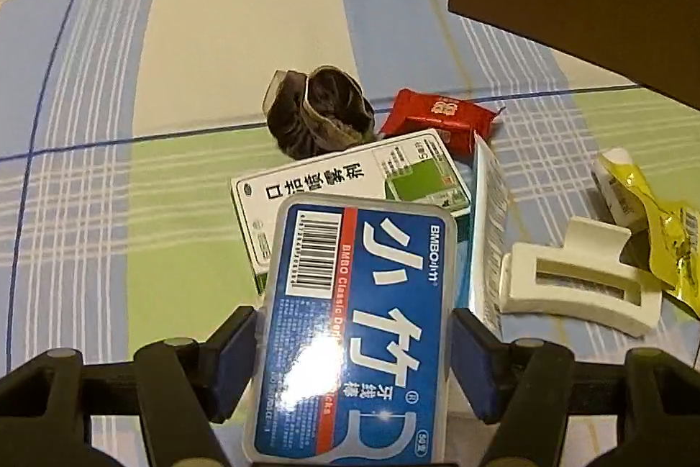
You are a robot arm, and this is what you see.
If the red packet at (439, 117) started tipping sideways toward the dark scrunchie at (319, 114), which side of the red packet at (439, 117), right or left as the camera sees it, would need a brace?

left

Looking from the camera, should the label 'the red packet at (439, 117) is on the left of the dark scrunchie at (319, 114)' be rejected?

yes

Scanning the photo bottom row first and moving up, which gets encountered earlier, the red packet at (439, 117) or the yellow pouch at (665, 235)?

the yellow pouch

